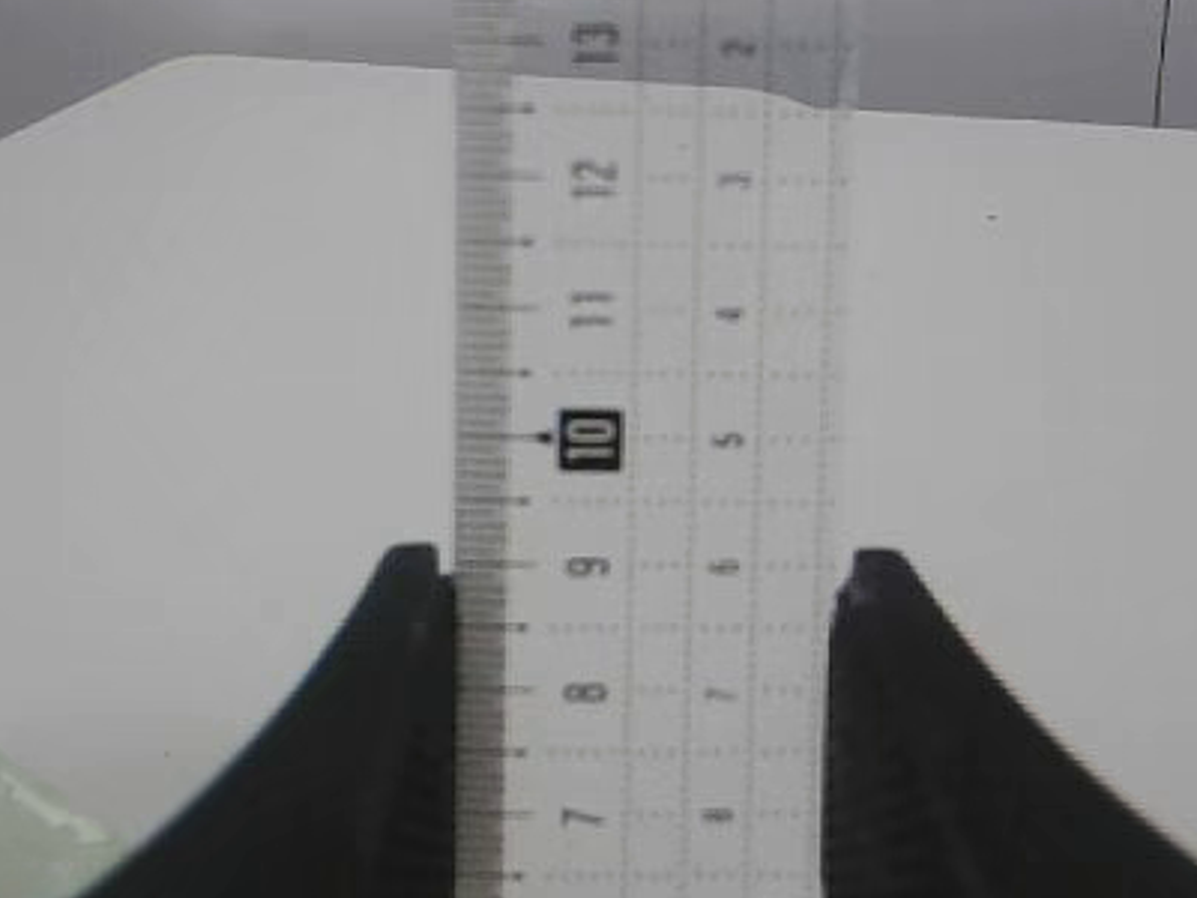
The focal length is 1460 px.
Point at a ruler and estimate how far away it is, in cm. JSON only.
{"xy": [650, 214], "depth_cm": 10.7}
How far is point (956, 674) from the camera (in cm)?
9.4
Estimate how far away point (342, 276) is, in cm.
65.7
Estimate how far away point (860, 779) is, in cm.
9.4
